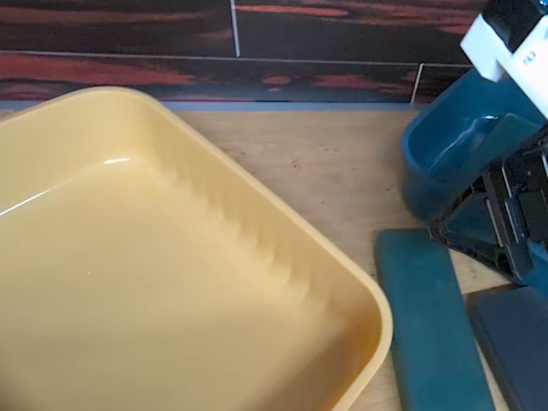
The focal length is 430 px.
Give me the range from the camera to pixel 196,331. I need it in metres. Format: JSON
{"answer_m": 0.36}

What is the depth value of pixel 545,147, in metres? Format: JSON
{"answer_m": 0.21}

Say the depth of pixel 22,100. I need it in metres. Format: JSON
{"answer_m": 0.55}

Which is farther away in this picture, pixel 420,127 or pixel 105,68? Format: JSON
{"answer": "pixel 105,68"}

